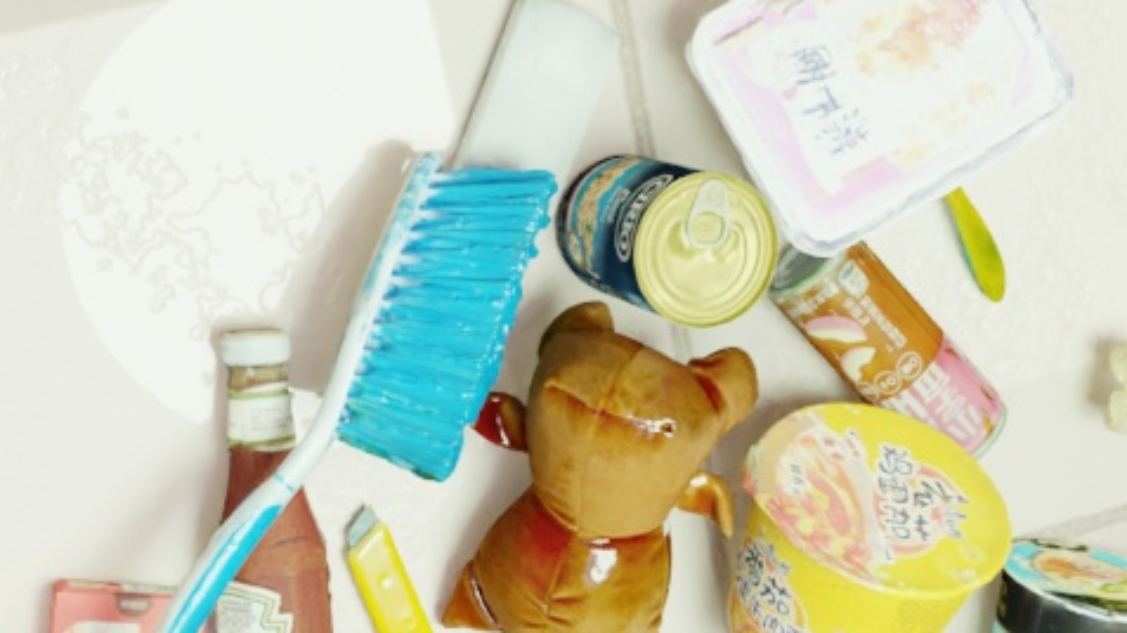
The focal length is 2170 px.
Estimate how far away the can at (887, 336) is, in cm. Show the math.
Edge pixels: (792, 248), (980, 456)
Real size ~ 15.1 cm
Apparent size = sqrt((980 - 792)**2 + (456 - 248)**2) = 280 px
Depth = focal length * real size / apparent size = 2170 * 15.1 / 280 = 117.0 cm
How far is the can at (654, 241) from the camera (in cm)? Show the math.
Edge pixels: (554, 241), (779, 241)
Real size ~ 11.2 cm
Apparent size = 779 - 554 = 225 px
Depth = focal length * real size / apparent size = 2170 * 11.2 / 225 = 108.0 cm
